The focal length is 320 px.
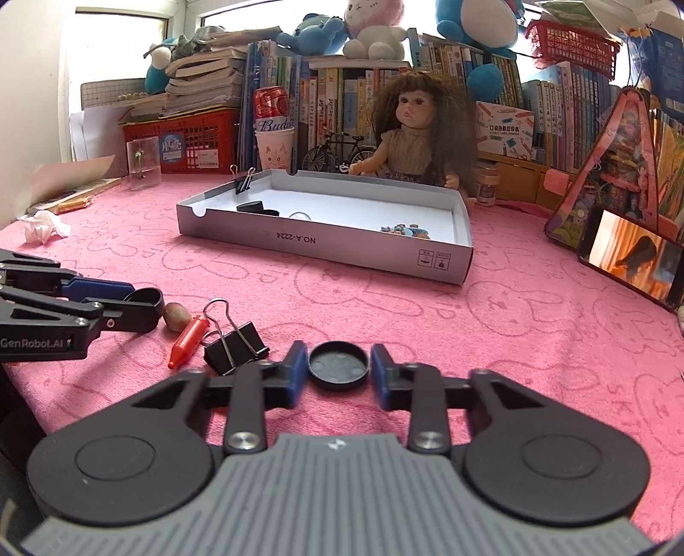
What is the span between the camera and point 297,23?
683mm

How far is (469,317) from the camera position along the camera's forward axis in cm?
22.1

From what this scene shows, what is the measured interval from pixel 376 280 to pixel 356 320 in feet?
0.192

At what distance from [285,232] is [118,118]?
2.560 ft

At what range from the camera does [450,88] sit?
422 mm

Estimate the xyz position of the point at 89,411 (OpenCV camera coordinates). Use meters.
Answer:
(-0.136, 0.076, 0.122)

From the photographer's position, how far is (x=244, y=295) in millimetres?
232

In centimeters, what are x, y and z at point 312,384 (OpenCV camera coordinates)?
(-1.3, 5.5, 14.9)

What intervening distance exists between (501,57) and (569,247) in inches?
16.44

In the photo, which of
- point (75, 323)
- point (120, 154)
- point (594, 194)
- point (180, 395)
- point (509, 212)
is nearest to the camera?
point (180, 395)

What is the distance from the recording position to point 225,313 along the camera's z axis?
0.211 metres

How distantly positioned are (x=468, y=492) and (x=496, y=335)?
7.26 inches

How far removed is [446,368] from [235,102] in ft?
2.208

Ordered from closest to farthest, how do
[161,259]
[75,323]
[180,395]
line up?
[180,395], [75,323], [161,259]

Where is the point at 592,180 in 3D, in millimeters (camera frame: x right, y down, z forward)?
(340, -123, 313)

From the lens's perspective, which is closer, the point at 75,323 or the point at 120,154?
the point at 75,323

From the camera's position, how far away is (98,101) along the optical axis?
58.1cm

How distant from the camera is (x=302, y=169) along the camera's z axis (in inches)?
25.61

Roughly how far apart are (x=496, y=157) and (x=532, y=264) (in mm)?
300

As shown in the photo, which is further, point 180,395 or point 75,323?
point 75,323

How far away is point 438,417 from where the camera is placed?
0.065 metres

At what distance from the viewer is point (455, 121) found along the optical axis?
425 mm

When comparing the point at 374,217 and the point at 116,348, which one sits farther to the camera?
the point at 374,217
